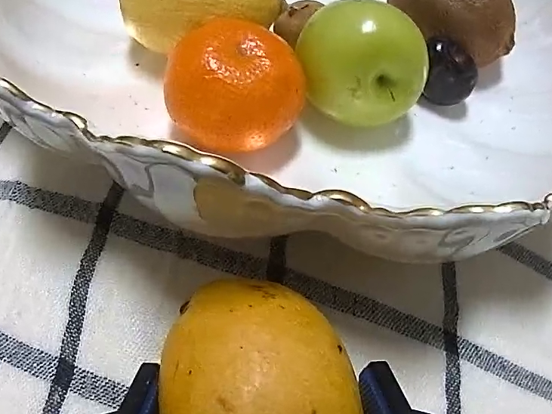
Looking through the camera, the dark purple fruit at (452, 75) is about 16.8 cm away.
